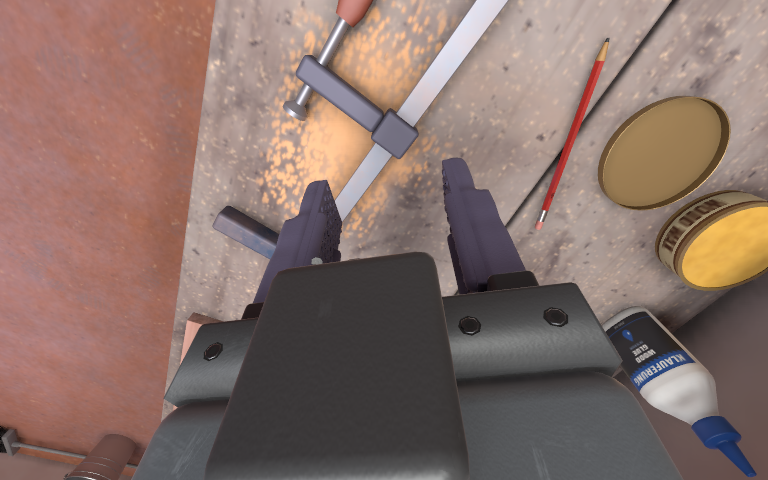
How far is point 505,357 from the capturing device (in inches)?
2.40

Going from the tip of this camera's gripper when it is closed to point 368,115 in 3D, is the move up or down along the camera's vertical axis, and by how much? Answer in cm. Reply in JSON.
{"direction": "up", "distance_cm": 8.4}

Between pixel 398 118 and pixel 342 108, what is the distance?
49mm

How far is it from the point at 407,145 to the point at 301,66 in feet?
0.351

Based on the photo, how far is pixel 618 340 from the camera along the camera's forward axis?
0.382m

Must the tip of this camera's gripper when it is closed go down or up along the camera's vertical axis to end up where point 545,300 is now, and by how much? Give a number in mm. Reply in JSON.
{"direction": "down", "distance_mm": 37}

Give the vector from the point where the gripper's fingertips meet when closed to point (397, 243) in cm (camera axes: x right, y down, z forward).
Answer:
(1.3, 2.7, 20.1)

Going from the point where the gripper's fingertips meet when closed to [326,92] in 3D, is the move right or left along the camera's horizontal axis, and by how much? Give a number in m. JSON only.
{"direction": "left", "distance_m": 0.050}

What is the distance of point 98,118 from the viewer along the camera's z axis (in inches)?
40.54

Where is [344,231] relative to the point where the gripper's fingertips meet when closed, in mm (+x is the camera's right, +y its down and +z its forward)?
(-47, 14, 195)

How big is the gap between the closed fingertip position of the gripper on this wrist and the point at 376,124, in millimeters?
138

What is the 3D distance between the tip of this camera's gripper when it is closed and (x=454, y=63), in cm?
16.2

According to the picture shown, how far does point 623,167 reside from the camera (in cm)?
30.5

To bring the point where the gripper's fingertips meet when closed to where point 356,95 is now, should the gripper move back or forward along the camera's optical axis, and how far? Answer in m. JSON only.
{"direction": "forward", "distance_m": 0.103}

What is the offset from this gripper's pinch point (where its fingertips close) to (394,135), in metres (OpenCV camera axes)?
(0.007, -0.069, 0.117)

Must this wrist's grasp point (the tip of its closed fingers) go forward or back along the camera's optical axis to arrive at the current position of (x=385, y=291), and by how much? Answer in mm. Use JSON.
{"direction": "back", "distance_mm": 106}

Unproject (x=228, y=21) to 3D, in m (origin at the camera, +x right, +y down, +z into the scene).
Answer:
(-0.127, -0.179, 0.253)

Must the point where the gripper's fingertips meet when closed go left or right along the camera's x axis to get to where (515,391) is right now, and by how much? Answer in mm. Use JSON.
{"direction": "right", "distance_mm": 21}

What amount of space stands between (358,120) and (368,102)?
0.055 feet

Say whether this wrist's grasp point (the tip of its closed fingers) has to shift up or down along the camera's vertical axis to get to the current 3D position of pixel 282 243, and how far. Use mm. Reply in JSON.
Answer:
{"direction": "down", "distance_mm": 25}
